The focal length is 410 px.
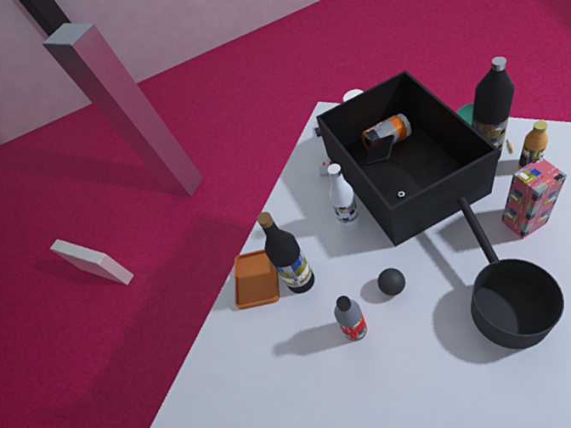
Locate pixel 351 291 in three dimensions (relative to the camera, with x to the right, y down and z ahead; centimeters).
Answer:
(16.6, 19.6, 102.1)

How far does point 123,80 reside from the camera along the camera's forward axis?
208.8 cm

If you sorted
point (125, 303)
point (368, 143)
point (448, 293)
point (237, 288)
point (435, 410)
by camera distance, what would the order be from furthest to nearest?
point (125, 303), point (368, 143), point (237, 288), point (448, 293), point (435, 410)

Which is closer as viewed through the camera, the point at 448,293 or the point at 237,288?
the point at 448,293

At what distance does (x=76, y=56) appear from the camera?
1887 millimetres

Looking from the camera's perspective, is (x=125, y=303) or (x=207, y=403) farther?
(x=125, y=303)

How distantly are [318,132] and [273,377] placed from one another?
78.2cm

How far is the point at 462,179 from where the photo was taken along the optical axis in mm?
953

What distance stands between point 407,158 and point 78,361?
2.015 meters

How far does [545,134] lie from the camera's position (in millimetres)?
964

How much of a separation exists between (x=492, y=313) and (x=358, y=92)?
0.752m

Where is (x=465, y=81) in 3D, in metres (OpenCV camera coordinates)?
(1.171, -0.868, 2.591)

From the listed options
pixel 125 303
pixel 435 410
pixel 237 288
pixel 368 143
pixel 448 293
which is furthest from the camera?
pixel 125 303

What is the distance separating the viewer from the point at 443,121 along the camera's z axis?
109.4 cm

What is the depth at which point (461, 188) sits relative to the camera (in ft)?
3.222

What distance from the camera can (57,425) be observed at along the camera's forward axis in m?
2.065

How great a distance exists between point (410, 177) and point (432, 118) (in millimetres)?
181

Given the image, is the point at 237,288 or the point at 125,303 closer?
the point at 237,288

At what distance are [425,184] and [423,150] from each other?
129 millimetres

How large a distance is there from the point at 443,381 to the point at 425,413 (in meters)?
0.076

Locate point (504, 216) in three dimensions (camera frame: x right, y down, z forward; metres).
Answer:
(0.545, 0.005, 0.983)

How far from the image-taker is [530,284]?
0.889 meters

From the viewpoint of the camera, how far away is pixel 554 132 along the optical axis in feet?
3.645
